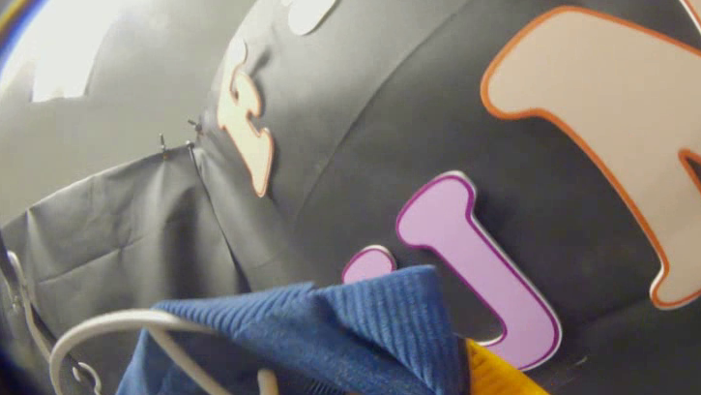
Pixel <633, 365> lies at roughly 16.3 centimetres from the camera.
For pixel <341, 49> versus pixel <658, 103>, the deeper object is pixel <341, 49>.
Measured from the camera, the closer of pixel <503, 12> and pixel <395, 376> is pixel <395, 376>.
